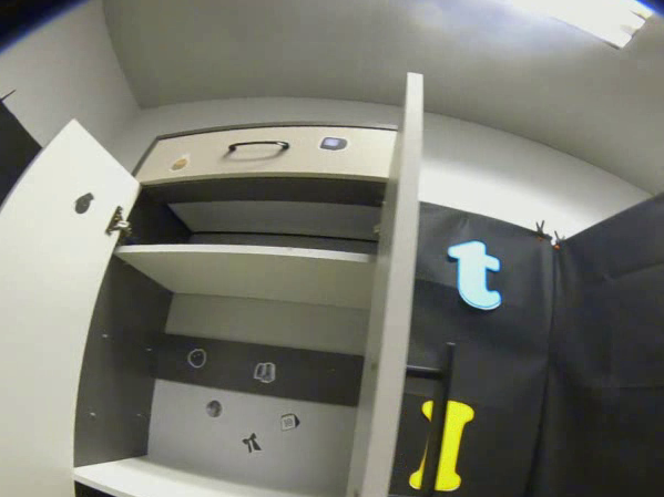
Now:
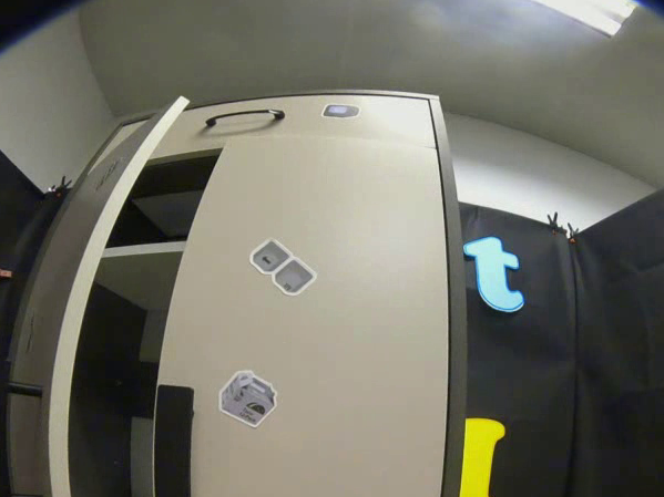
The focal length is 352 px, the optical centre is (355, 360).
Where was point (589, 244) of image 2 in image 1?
[571, 250]
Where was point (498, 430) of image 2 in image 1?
[467, 413]
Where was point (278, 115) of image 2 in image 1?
[285, 146]
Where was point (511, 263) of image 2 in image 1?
[492, 266]
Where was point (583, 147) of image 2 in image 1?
[585, 157]
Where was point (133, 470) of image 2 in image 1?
[150, 426]
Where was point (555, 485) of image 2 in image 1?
[521, 469]
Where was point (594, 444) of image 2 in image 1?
[558, 433]
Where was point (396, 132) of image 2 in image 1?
[376, 163]
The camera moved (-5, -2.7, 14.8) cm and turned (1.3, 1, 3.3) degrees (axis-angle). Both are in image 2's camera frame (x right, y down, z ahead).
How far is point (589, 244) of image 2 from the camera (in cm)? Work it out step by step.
Same point in image 1: (571, 250)
Lens distortion: too large to triangulate
Estimated depth ≈ 97.7 cm
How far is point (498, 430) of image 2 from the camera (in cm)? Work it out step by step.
Same point in image 1: (467, 413)
Lens distortion: too large to triangulate
Estimated depth ≈ 91.4 cm
